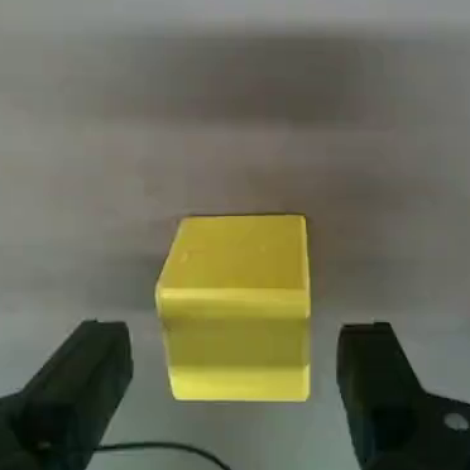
The true width of the yellow cube seen at (236, 307) is 5 centimetres.
